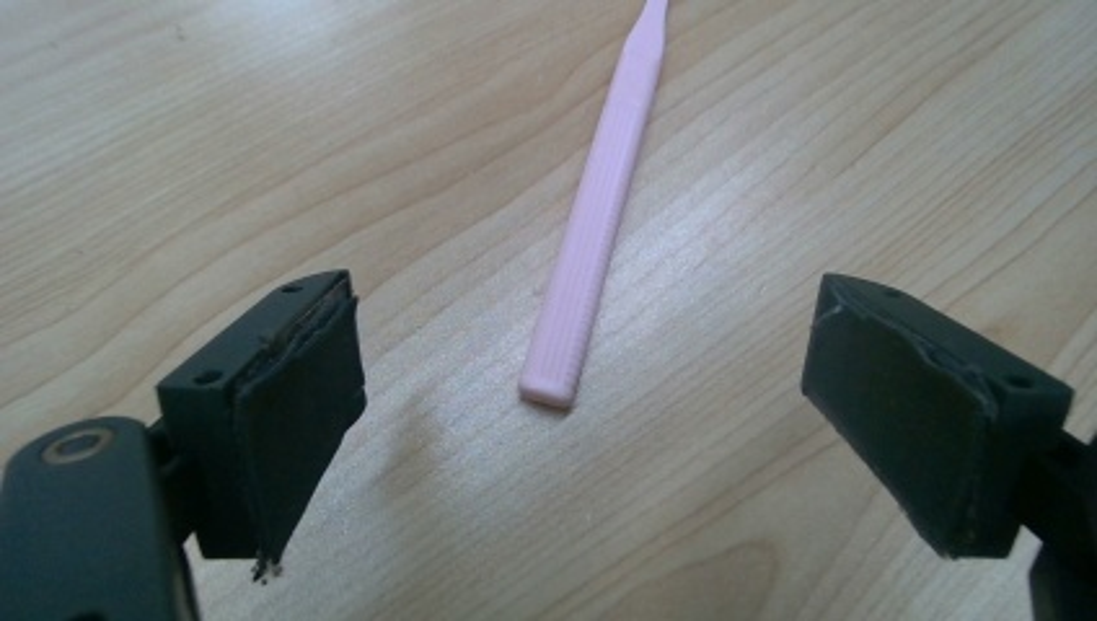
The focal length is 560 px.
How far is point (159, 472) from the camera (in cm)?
6.2
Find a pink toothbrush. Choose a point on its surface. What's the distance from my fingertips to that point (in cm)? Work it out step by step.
Where the fingertips would meet: at (598, 320), depth ≈ 11.2 cm
Pink toothbrush: at (554, 358), depth ≈ 12.8 cm
Forward = object depth - fingertip depth = 12.8 - 11.2 = 1.6 cm
Right of the fingertips ≈ -0.8 cm
Down from the fingertips ≈ 0.9 cm
Straight-line distance = √(forward² + right² + down²) = √(1.6² + (-0.8)² + 0.9²) = 2.0 cm
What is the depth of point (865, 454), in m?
0.085
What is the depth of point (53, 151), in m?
0.152
